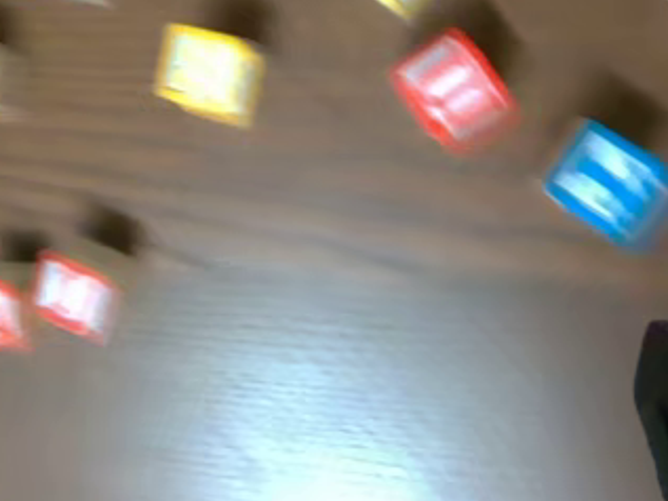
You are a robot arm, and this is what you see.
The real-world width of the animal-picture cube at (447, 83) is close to 3.2 centimeters.
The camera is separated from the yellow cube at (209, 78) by 26.8 centimeters.
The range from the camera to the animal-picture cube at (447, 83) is 24.6 centimeters.
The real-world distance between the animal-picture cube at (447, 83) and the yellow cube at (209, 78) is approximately 9.0 centimeters.
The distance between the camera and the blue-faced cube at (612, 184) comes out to 23.5 centimeters.
